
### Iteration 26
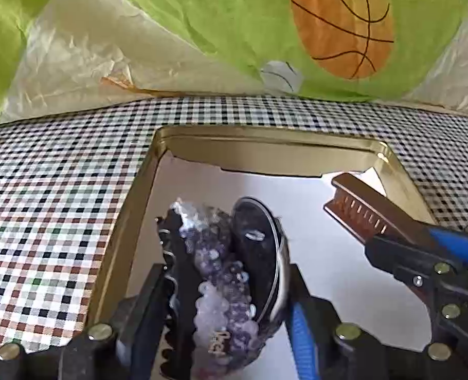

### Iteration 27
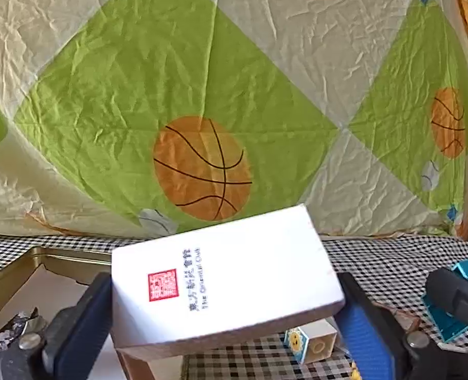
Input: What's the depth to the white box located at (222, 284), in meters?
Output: It's roughly 0.097 m from the lens.
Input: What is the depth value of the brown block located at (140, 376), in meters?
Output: 0.182 m, roughly.
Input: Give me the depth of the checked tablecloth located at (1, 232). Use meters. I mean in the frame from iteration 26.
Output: It's 0.207 m away.
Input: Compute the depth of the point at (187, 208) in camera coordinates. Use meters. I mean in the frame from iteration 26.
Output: 0.117 m, roughly.
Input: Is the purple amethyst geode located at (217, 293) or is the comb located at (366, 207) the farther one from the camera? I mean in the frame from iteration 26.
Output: The more distant is the comb.
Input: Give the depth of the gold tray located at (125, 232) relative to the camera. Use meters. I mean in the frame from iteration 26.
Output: About 0.178 m.
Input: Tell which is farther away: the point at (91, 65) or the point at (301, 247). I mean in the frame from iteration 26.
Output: The point at (91, 65) is the farther one.
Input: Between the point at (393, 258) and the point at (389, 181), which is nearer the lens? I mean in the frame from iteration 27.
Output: the point at (393, 258)
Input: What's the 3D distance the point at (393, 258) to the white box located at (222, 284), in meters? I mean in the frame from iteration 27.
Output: Just about 0.488 m.
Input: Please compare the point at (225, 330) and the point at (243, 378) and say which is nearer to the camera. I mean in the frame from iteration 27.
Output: The point at (225, 330) is closer.
